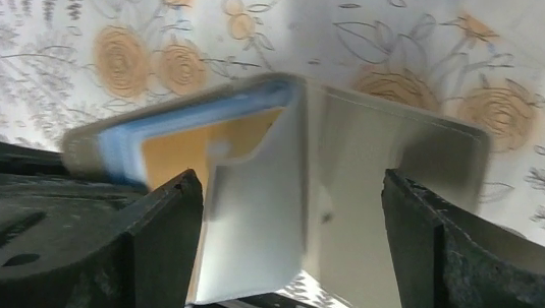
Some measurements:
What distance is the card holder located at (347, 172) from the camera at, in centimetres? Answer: I'd say 16.8 cm.
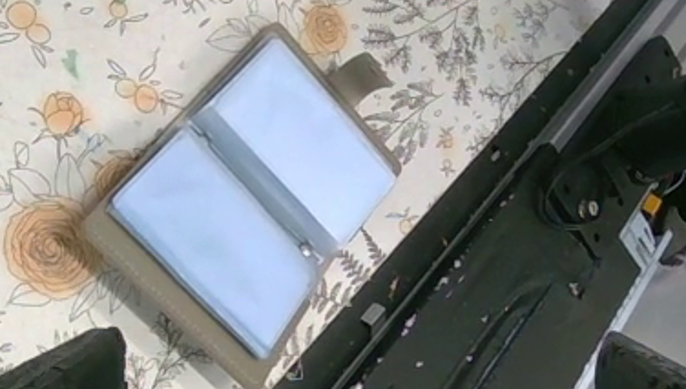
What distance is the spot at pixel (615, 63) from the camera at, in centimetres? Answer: I'd say 57.6 cm.
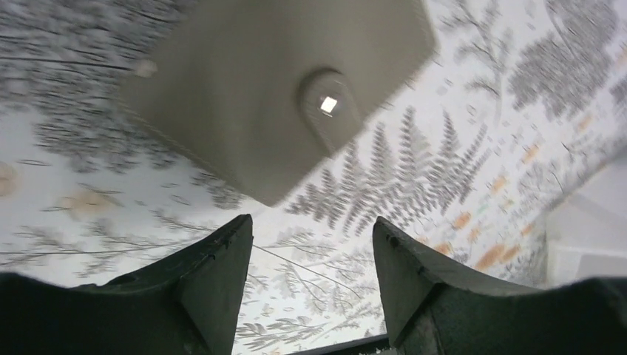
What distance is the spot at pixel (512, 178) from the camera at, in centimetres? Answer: I'd say 26.8 cm.
